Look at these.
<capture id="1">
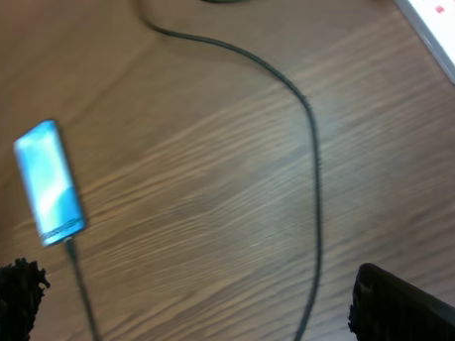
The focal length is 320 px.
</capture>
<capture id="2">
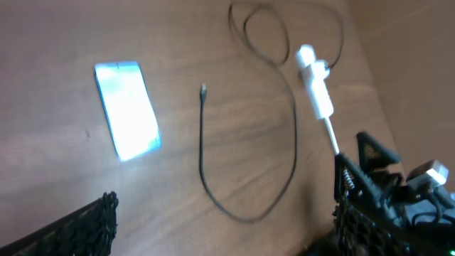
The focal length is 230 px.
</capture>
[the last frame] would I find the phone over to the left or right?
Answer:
left
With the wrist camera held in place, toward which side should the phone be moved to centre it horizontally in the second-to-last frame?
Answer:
right
